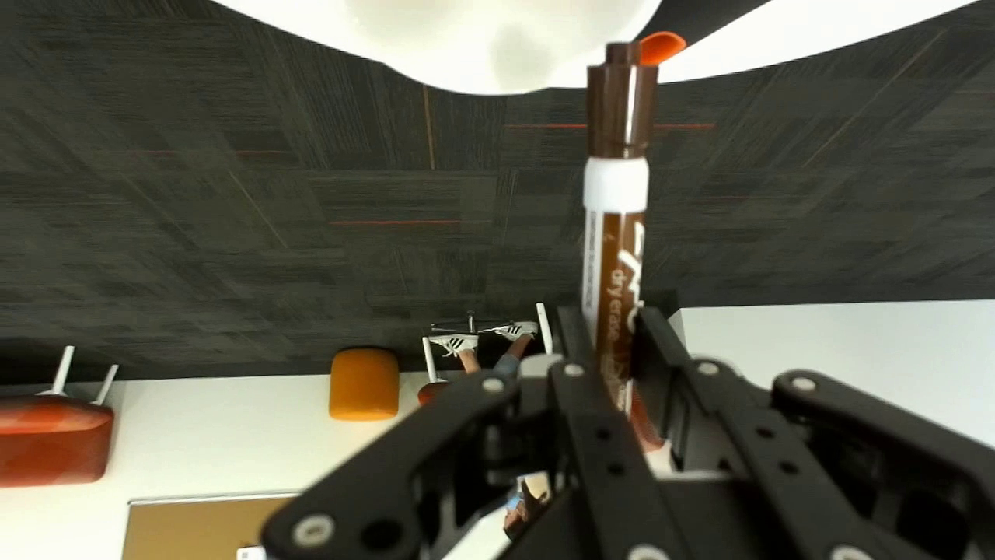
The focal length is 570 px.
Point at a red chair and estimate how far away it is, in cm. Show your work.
Location: (52, 439)
Edge pixels: (57, 369), (57, 484)
Apparent size = 484 - 369 = 115 px
Actual size: about 79.6 cm
Depth = focal length * actual size / apparent size = 570 * 79.6 / 115 = 394.5 cm
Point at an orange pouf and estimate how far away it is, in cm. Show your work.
Location: (363, 385)
Edge pixels: (329, 384), (399, 384)
Apparent size = 399 - 329 = 70 px
Actual size: about 50.2 cm
Depth = focal length * actual size / apparent size = 570 * 50.2 / 70 = 408.8 cm
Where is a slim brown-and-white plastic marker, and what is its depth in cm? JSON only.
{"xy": [616, 210], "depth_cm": 15.7}
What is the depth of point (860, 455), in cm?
10.7
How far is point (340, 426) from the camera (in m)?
4.47
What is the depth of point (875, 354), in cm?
390.8
